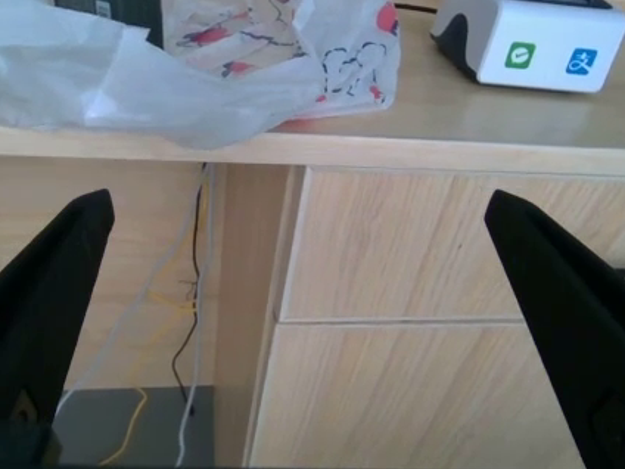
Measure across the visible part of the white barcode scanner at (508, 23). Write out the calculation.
Physical size: about 13.3 cm
Edge pixels: (437, 16), (623, 36)
Apparent size = sqrt((623 - 437)^2 + (36 - 16)^2) = 187 px
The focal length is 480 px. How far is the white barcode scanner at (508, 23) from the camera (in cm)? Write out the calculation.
Distance from the camera = focal length * physical size / apparent size = 480 * 13.3 / 187 = 34.1 cm
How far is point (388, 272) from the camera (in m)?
0.334
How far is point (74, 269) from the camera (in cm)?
10.5
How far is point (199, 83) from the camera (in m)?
0.165
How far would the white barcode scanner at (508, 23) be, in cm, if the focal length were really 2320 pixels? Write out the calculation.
Distance from the camera = focal length * physical size / apparent size = 2320 * 13.3 / 187 = 165.0 cm
